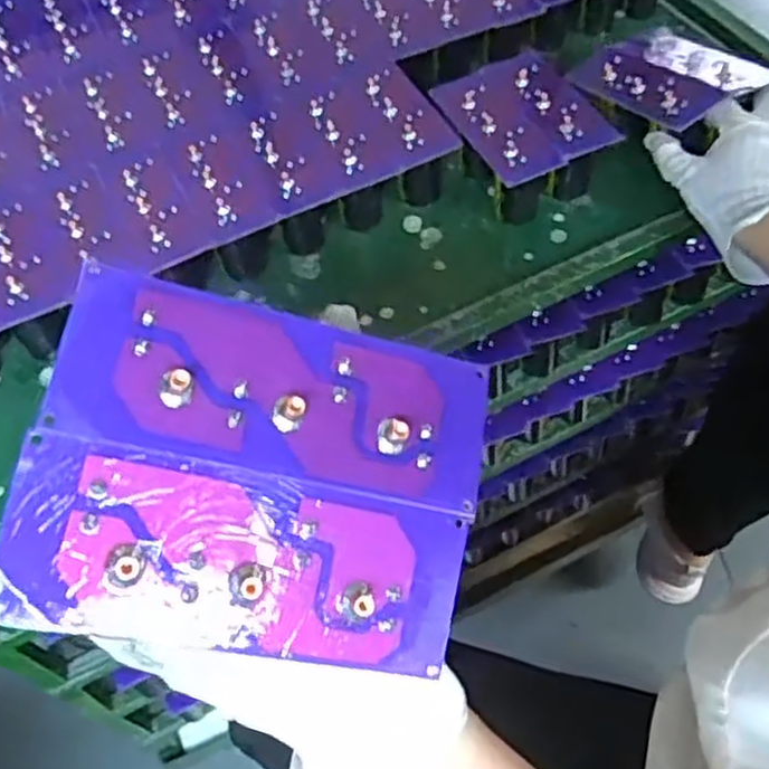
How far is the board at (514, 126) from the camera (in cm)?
65.4
